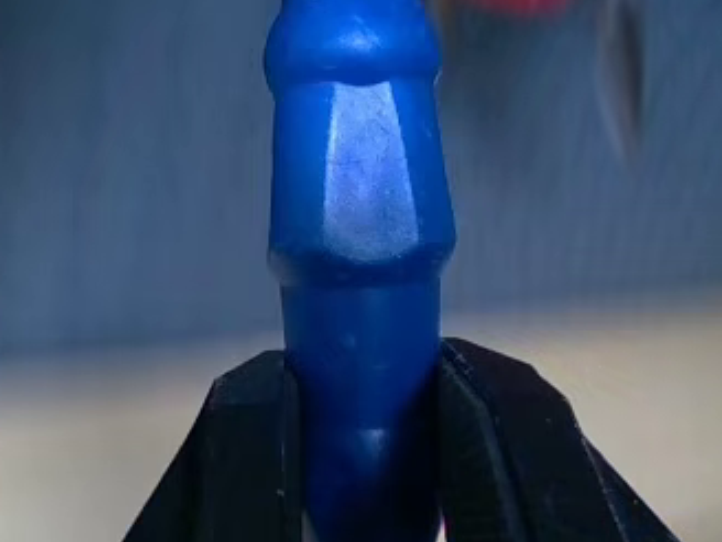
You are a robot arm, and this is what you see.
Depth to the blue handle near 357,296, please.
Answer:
~92 millimetres
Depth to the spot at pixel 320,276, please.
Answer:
~92 millimetres
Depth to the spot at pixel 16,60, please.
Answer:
~249 millimetres
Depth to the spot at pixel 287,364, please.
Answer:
~95 millimetres
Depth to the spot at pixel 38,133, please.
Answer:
~268 millimetres
